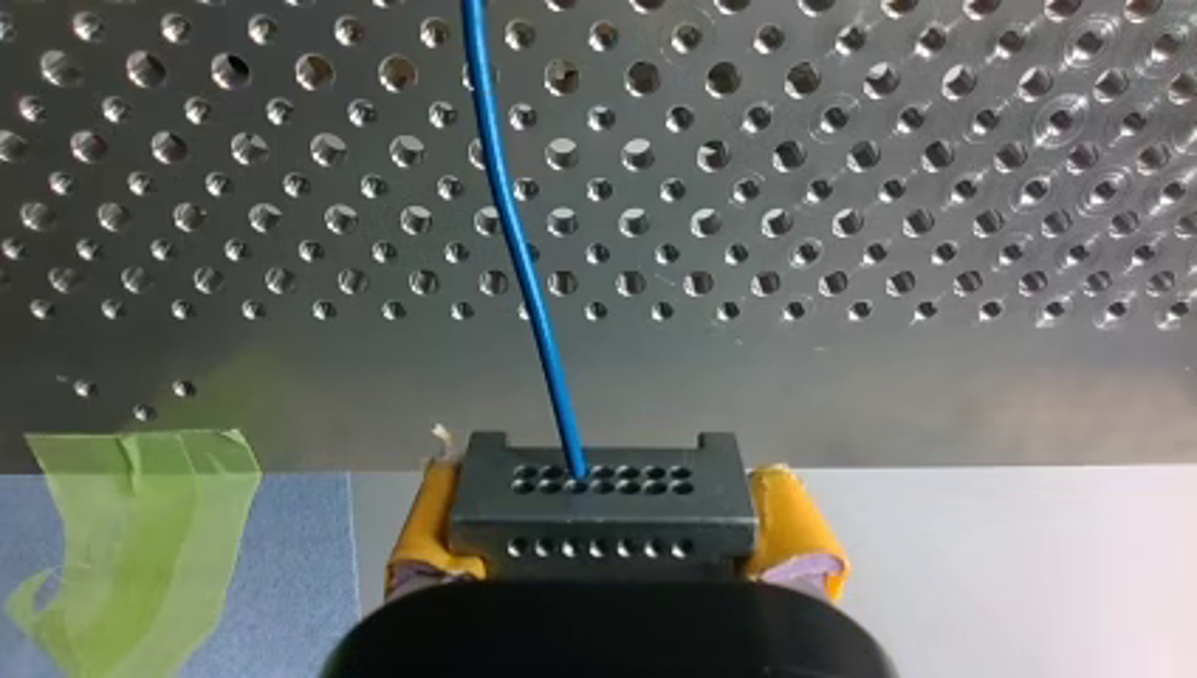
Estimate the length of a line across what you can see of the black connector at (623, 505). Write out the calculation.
Real size ≈ 4.1 cm
Endpoints: (453, 505), (752, 505)
Size in pixels = 752 - 453 = 299 px
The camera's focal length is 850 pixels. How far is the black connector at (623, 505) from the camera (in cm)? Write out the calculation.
Distance = focal length × real size / size in pixels = 850 × 4.1 / 299 = 11.7 cm
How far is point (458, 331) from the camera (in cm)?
25.8
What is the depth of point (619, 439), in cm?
28.9
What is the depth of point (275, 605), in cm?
45.6
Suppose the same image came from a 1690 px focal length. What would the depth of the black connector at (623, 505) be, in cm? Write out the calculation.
Distance = focal length × real size / size in pixels = 1690 × 4.1 / 299 = 23.2 cm
